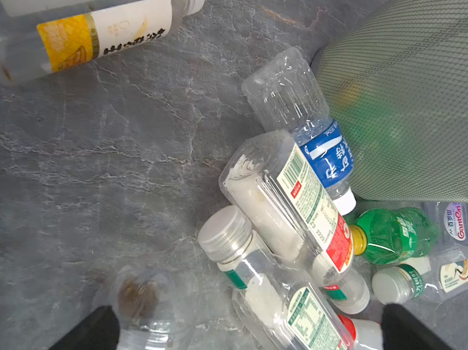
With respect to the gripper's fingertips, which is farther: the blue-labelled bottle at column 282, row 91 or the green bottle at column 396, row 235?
The green bottle
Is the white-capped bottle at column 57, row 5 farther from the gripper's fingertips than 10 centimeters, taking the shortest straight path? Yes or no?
Yes
